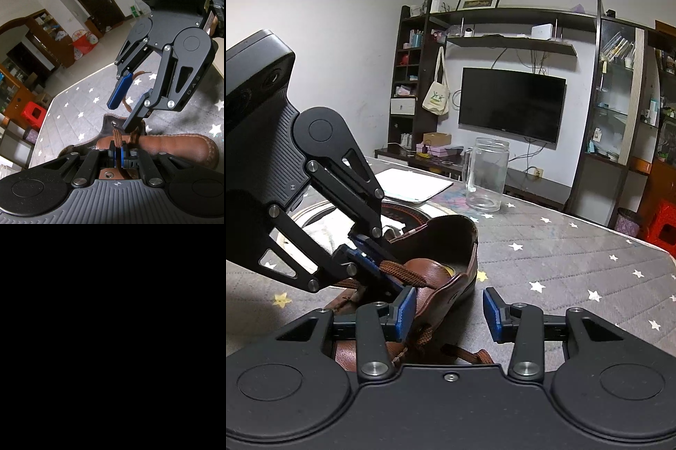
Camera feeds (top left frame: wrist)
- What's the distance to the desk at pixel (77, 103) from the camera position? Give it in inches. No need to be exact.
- It's 17 in away.
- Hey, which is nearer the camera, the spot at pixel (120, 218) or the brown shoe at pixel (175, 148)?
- The nearer one is the spot at pixel (120, 218).
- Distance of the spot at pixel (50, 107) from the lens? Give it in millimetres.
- Roughly 586 mm.
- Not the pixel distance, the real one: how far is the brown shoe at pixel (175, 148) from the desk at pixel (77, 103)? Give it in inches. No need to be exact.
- Roughly 14 in in a straight line.
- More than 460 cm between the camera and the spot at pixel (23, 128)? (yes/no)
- No
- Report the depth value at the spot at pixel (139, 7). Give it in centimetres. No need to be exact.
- The depth is 310 cm.
